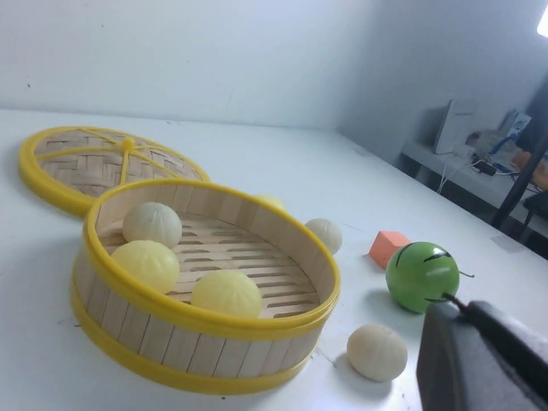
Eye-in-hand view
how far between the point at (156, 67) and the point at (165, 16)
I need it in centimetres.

approximately 7.7 centimeters

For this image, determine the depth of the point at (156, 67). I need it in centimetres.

approximately 79.8 centimeters

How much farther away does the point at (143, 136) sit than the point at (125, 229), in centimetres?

approximately 31.9 centimeters

